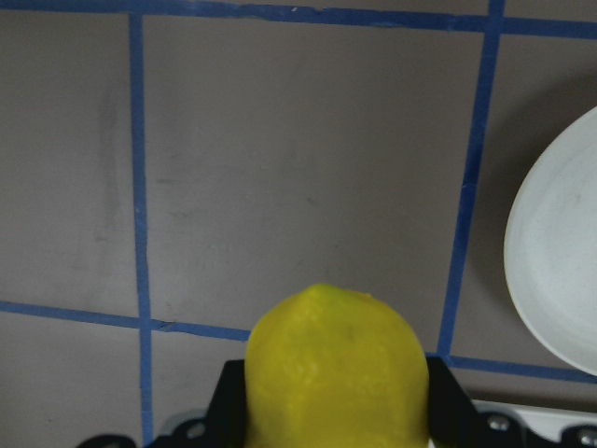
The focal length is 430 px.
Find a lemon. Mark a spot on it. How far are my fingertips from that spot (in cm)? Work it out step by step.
Where the fingertips would meet: pixel (332, 380), depth ~ 16.0 cm
Lemon: pixel (337, 375), depth ~ 12.5 cm
Forward = object depth - fingertip depth = 12.5 - 16.0 = -3.5 cm
Right of the fingertips ~ -0.1 cm
Down from the fingertips ~ -1.4 cm
Total distance = sqrt(forward**2 + right**2 + down**2) = sqrt((-3.5)**2 + (-0.1)**2 + (-1.4)**2) = 3.8 cm
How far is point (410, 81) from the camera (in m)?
0.29
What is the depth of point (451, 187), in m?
0.30
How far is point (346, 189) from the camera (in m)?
0.31
